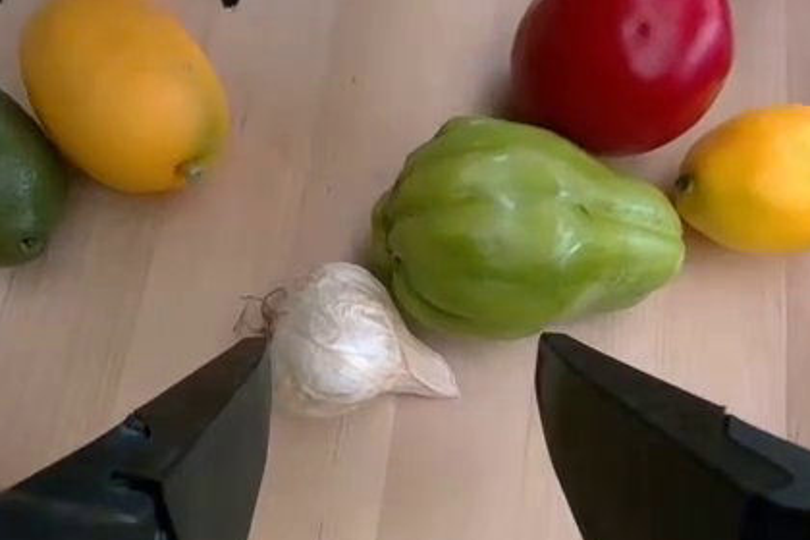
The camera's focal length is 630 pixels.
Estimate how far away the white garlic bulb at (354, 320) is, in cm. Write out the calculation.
Physical size ≈ 4.3 cm
Edge pixels: (345, 262), (367, 401)
Apparent size = √((367 - 345)² + (401 - 262)²) = 141 px
Depth = focal length · physical size / apparent size = 630 · 4.3 / 141 = 19.2 cm
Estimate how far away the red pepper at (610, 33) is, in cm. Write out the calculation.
Physical size ≈ 6.8 cm
Edge pixels: (525, 11), (732, 66)
Apparent size = √((732 - 525)² + (66 - 11)²) = 214 px
Depth = focal length · physical size / apparent size = 630 · 6.8 / 214 = 20.0 cm
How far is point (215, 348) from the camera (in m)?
0.219
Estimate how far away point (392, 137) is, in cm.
24.3
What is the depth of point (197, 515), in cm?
7.1
